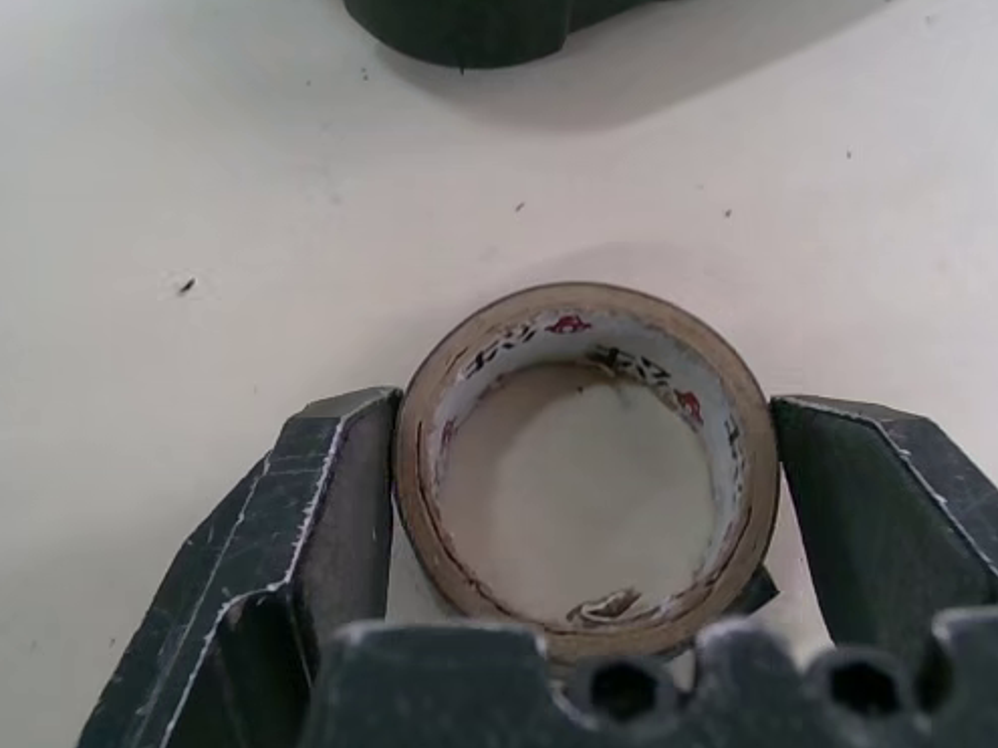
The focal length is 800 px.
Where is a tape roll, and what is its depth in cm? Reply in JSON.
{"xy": [628, 331], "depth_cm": 10.7}
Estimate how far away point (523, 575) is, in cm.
10.6
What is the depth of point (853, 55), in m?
0.15
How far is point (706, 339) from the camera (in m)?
0.10
